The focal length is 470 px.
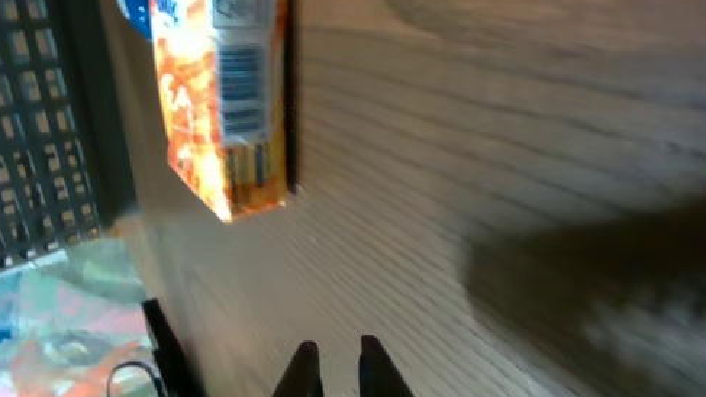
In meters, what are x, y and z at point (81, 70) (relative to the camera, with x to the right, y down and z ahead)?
(-0.264, -0.125, 0.443)

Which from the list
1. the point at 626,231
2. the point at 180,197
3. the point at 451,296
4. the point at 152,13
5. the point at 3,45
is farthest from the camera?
the point at 3,45

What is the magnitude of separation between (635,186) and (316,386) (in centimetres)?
5.5

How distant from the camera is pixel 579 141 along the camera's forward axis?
7.1cm

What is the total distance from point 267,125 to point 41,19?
1.293 feet

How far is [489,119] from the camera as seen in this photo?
8.4cm

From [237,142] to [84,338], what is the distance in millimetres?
1064

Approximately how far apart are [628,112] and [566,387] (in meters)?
0.05

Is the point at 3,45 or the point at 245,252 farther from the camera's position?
the point at 3,45

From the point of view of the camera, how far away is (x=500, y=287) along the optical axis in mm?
91

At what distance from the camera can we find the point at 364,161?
0.12 metres

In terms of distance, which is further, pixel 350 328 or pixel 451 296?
pixel 350 328

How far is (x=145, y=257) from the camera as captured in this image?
1.925 feet

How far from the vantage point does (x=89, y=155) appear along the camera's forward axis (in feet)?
1.57

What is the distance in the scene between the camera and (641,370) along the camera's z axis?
0.07 m

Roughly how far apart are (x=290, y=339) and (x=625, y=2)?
0.17 meters

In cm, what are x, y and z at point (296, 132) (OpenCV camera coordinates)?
(-1.8, -2.1, 14.7)

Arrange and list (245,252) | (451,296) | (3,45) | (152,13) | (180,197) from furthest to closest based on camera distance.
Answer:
(3,45)
(180,197)
(245,252)
(152,13)
(451,296)

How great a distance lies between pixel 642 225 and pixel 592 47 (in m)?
0.03

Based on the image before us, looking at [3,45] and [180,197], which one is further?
[3,45]

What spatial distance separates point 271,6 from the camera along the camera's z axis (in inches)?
4.85

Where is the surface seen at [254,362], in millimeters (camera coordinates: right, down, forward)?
(-56, 94, 264)

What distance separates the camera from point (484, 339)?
0.10 m
